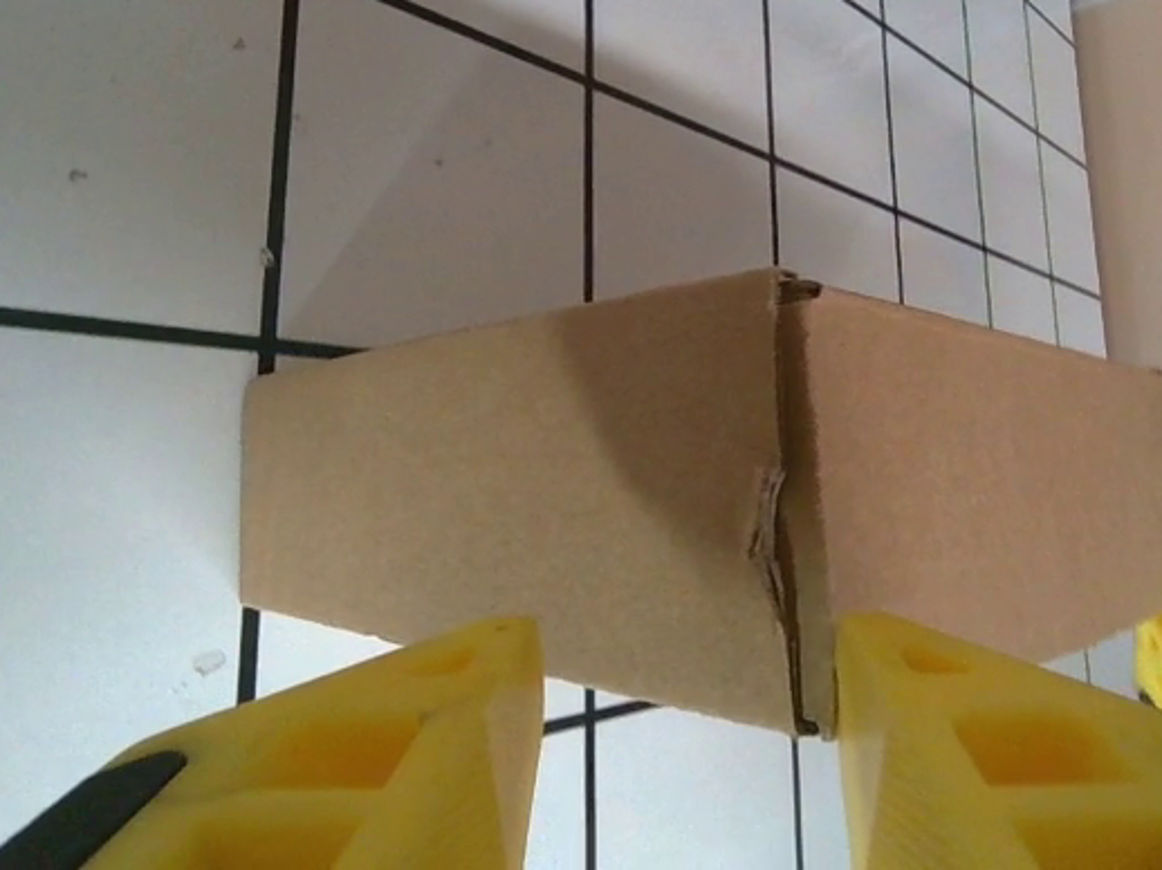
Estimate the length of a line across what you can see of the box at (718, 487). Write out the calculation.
True size ≈ 5.4 cm
Edge pixels: (669, 702), (769, 270)
Apparent size = sqrt((769 - 669)^2 + (702 - 270)^2) = 443 px
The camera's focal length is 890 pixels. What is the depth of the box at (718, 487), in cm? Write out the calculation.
Depth = focal length * true size / apparent size = 890 * 5.4 / 443 = 10.8 cm
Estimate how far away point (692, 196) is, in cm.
32.7
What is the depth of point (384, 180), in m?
0.236
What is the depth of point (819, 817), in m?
0.331
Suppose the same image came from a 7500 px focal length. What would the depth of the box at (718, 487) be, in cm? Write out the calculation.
Depth = focal length * true size / apparent size = 7500 * 5.4 / 443 = 91.4 cm
